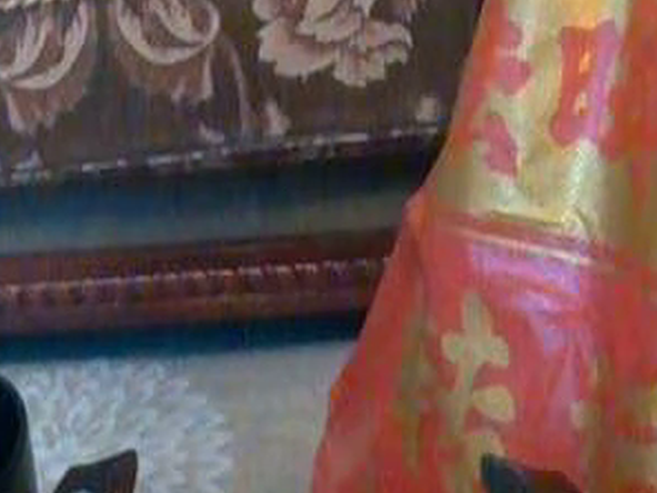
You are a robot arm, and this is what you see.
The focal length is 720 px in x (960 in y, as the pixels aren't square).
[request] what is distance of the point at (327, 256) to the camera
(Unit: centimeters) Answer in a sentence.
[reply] In this image, the depth of the point at (327, 256) is roughly 102.9 cm.
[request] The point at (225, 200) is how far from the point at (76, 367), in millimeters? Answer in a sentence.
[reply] The Euclidean distance from the point at (76, 367) to the point at (225, 200) measures 329 mm.
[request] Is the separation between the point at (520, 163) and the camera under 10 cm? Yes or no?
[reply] No
